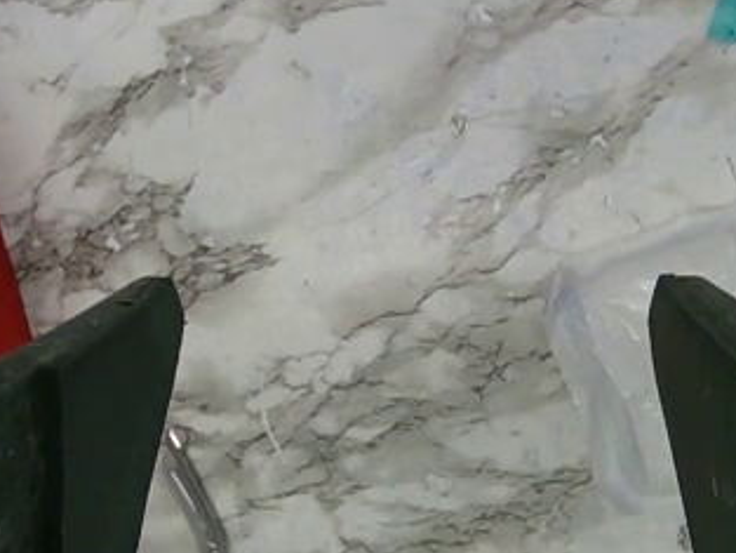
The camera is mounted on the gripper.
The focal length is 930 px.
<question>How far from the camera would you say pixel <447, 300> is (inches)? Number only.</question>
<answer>14.7</answer>
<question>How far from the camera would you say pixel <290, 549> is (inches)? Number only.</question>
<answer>16.5</answer>
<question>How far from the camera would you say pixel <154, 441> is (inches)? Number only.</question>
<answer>5.7</answer>
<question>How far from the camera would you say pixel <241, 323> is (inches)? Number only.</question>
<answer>16.6</answer>
